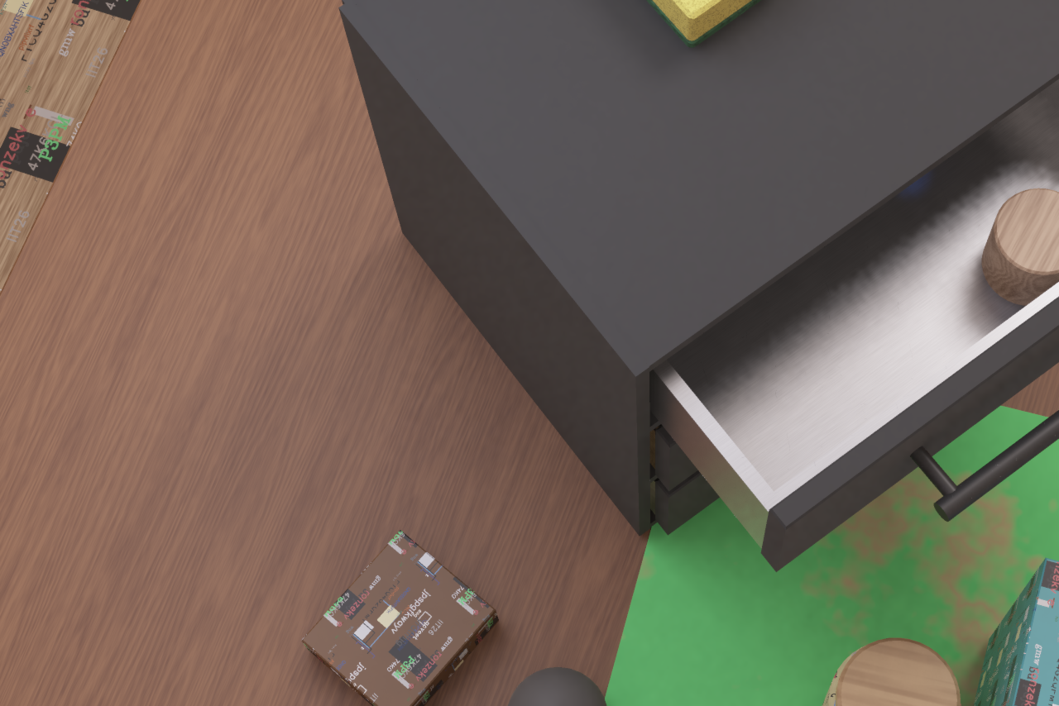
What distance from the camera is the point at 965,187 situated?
1081mm

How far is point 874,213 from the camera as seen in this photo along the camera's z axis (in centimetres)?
107.9

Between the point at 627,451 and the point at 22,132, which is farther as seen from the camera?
the point at 22,132

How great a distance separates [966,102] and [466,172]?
0.241m

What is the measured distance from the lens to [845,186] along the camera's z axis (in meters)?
0.989

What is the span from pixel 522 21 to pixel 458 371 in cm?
29.9

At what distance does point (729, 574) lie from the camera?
1.214 meters

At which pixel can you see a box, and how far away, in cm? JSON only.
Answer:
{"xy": [400, 627], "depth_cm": 118.6}

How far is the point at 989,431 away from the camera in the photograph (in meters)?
1.235

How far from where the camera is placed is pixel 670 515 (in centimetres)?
117.8

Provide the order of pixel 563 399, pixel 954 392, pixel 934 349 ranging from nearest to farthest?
pixel 954 392, pixel 934 349, pixel 563 399

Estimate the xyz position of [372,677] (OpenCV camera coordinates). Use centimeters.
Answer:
(-8.8, 18.2, 117.7)

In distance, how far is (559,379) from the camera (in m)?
1.136

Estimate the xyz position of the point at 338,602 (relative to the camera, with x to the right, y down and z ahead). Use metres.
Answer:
(-0.108, 0.142, 1.193)

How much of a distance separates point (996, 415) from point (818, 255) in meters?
0.227

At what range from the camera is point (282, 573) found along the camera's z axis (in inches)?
48.48

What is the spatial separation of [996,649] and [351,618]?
0.357 m

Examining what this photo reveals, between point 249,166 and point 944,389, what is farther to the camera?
point 249,166
